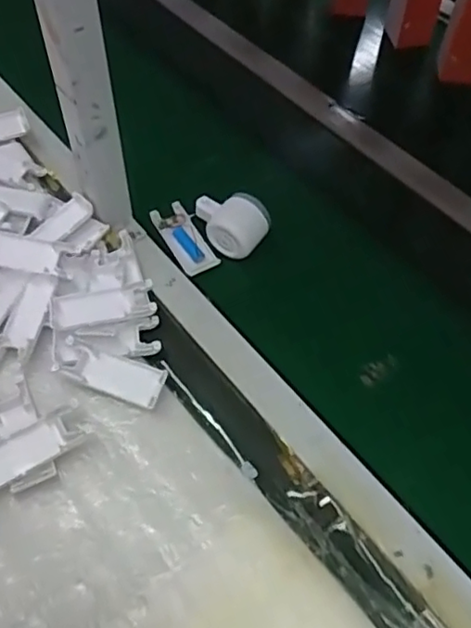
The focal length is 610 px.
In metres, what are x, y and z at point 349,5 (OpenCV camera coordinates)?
(0.189, -0.511, 0.968)

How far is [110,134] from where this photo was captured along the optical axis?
0.591 m

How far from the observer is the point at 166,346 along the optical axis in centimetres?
61.5

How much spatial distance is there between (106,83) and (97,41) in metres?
0.043

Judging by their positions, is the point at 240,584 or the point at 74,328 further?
the point at 74,328

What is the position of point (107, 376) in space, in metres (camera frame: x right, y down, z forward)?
(-0.123, 0.058, 0.591)

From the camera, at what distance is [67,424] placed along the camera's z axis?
0.565 m

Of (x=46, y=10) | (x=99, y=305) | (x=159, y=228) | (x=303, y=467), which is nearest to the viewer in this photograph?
(x=46, y=10)

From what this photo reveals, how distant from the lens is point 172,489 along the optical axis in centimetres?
53.7

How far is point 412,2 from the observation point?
861 mm

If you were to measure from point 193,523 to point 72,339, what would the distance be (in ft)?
0.673

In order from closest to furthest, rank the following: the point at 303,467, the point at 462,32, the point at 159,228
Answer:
the point at 303,467
the point at 159,228
the point at 462,32

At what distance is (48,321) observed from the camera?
0.612 m

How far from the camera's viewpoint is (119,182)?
64.9 cm

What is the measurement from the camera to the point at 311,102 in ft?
2.859

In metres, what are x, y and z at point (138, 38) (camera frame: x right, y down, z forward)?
(-0.166, -0.471, 0.996)

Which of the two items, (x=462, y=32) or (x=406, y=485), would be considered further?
(x=462, y=32)

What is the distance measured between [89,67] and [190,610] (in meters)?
0.455

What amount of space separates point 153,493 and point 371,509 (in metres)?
0.185

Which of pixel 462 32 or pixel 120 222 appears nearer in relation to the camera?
pixel 120 222

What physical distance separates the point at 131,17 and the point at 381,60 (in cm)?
42.8

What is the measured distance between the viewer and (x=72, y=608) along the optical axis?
500mm

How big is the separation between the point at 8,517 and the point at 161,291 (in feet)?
0.848
